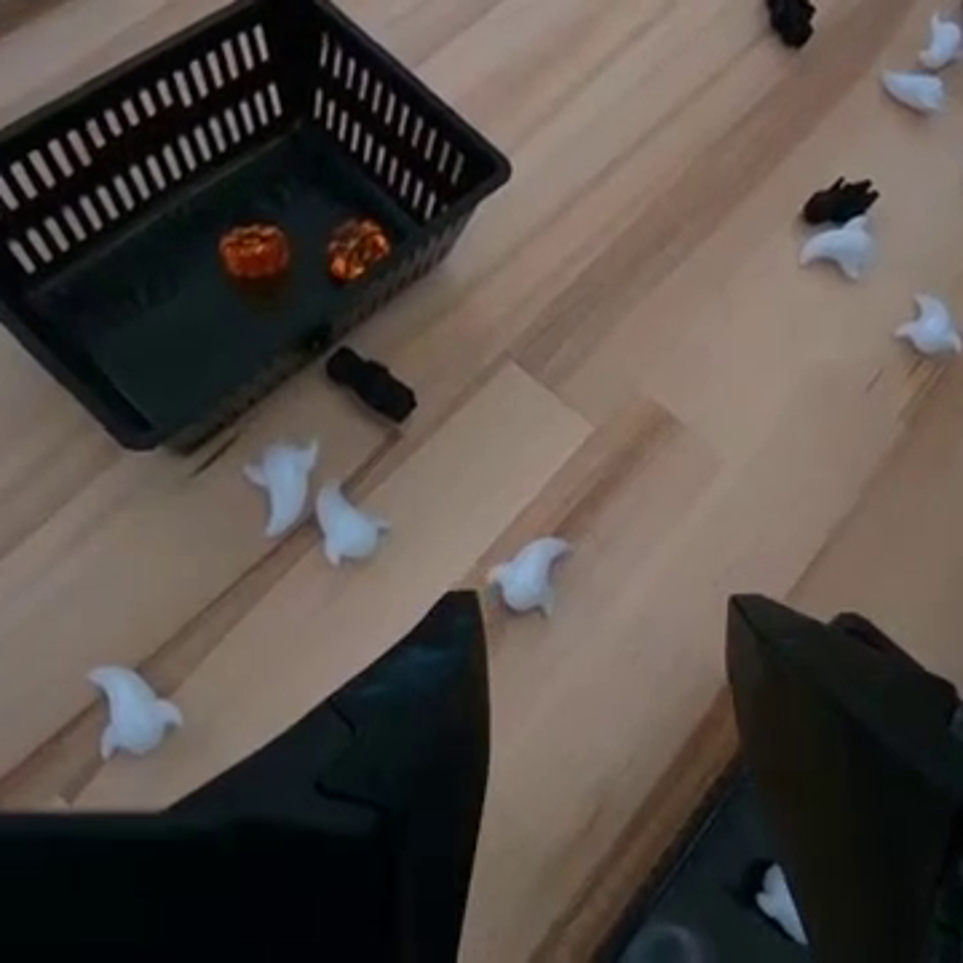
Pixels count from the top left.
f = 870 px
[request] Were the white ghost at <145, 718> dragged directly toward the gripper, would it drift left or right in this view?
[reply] Right
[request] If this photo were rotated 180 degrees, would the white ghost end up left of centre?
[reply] No
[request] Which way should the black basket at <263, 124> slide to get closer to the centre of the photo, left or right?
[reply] Right
